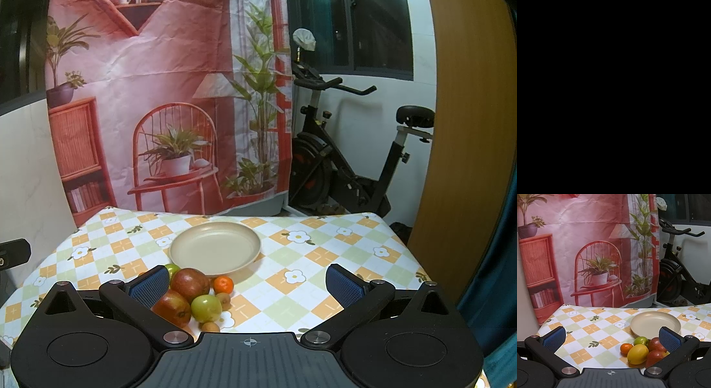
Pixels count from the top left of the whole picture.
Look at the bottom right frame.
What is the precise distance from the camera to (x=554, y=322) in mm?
606

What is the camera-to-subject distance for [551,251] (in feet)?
2.69

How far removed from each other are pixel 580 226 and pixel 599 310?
0.58 m

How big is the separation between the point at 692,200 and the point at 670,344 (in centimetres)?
191.3

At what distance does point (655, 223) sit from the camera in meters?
1.29

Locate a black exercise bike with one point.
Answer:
(697,292)

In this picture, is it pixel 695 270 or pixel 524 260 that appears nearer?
pixel 524 260

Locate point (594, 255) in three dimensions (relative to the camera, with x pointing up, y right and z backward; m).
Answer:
(0.257, -0.136, -1.017)

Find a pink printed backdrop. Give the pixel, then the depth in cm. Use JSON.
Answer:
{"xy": [583, 236], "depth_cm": 92.4}

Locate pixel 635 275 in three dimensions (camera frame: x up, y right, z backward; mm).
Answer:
(146, 197, -1318)

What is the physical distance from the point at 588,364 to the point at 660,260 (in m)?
1.42

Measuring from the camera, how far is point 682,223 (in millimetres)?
1544

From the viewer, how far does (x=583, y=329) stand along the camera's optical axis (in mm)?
554

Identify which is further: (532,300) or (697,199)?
(697,199)

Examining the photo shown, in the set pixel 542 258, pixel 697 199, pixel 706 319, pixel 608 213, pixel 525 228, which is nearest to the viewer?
pixel 706 319

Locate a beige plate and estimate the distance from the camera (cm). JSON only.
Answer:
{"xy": [655, 322], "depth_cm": 56.0}

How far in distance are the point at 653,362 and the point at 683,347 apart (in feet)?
0.93

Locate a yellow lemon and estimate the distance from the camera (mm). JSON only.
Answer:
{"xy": [638, 354], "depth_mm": 361}

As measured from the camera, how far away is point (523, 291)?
1.01m

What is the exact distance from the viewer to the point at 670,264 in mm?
1441

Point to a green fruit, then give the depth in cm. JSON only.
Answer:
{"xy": [641, 341], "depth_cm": 41.9}

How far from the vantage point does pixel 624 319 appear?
611 mm
